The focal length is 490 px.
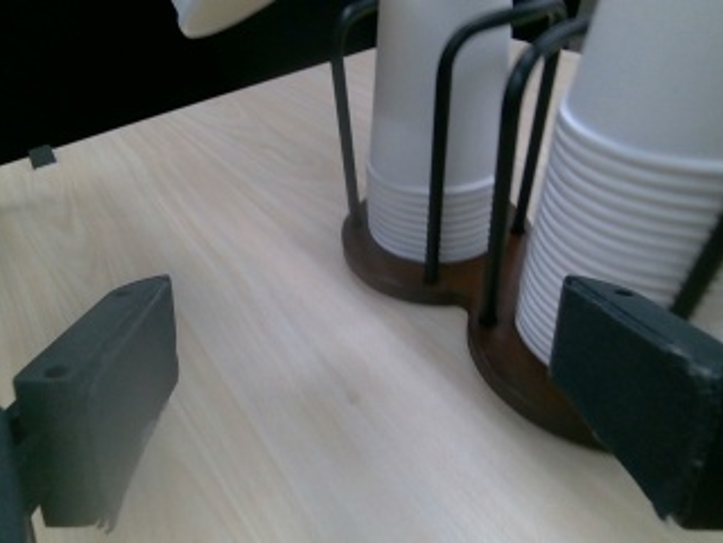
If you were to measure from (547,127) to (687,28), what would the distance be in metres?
0.295

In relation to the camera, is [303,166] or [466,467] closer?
[466,467]

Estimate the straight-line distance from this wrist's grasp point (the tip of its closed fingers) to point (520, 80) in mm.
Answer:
96

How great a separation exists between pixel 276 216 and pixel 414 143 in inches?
5.21

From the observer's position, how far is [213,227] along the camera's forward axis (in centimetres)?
32.3

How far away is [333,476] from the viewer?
7.34 inches

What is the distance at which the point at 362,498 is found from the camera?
0.179m

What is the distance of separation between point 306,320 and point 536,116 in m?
0.151

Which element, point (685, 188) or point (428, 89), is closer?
point (685, 188)

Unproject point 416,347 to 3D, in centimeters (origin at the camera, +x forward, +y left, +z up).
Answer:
(23.4, -2.5, -3.6)

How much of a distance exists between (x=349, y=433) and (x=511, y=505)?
0.064 meters

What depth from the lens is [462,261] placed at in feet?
0.857

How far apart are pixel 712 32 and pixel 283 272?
0.212 meters

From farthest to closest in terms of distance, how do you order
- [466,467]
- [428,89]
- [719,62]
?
[428,89] > [466,467] > [719,62]

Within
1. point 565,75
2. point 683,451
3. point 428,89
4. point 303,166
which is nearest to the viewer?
point 683,451

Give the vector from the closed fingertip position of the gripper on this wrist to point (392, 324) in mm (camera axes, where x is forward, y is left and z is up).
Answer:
(133, -15, -20)

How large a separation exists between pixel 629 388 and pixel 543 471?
0.395 feet

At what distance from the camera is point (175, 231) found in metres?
0.321

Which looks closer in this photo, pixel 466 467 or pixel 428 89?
pixel 466 467

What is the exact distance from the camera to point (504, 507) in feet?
0.576

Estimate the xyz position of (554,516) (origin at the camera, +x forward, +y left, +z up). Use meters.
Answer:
(0.173, -0.065, -0.084)

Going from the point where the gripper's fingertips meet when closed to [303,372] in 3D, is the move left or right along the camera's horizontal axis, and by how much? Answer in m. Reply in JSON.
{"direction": "left", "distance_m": 0.026}

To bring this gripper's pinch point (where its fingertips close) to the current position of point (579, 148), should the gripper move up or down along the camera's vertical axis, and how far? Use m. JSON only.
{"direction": "up", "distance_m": 0.044}

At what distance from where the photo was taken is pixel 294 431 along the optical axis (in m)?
0.202

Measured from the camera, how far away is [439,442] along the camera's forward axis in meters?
0.196

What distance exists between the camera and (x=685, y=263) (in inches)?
5.97

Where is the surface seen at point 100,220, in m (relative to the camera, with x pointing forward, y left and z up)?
(0.339, 0.189, 0.037)
